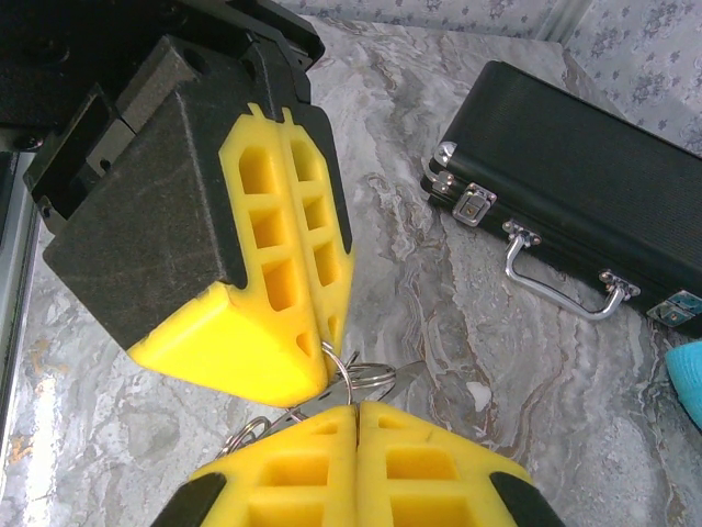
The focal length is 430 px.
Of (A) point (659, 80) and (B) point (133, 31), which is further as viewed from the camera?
(A) point (659, 80)

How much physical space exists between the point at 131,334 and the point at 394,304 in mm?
262

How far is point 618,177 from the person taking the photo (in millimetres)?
397

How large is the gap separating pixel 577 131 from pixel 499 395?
0.283 metres

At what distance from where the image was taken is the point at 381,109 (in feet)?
1.585

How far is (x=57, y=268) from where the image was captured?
96 millimetres

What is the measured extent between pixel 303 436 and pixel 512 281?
33.8 cm

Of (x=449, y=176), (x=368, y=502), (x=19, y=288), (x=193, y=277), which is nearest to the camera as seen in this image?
(x=368, y=502)

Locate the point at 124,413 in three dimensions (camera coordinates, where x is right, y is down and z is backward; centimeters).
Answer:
(-13.5, 8.8, -25.1)

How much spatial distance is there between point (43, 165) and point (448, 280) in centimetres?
30.9

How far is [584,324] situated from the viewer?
372 mm

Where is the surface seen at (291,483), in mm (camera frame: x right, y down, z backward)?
(-11, 38, -74)

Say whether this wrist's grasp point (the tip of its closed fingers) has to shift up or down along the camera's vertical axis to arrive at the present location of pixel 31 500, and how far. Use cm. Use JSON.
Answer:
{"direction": "down", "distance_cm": 8.6}

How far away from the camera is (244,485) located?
0.062 metres

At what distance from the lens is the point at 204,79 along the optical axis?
0.079 meters

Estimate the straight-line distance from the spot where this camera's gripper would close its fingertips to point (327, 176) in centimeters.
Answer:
6.1

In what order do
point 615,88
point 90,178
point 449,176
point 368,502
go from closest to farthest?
point 368,502 < point 90,178 < point 449,176 < point 615,88

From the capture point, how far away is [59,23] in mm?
70

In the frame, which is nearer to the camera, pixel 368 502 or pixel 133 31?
pixel 368 502

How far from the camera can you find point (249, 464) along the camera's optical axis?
67 millimetres

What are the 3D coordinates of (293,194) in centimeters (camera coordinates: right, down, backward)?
(-1.3, -1.5, -9.5)

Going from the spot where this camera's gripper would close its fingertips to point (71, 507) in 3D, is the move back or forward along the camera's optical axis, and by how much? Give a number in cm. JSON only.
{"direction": "forward", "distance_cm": 12.7}

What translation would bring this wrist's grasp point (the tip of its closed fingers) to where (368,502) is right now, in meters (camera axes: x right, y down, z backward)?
(0.001, -0.003, 0.036)

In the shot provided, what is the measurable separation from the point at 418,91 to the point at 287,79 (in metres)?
0.463

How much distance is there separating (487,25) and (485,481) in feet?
2.607

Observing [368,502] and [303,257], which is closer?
[368,502]

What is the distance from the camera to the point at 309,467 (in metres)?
0.073
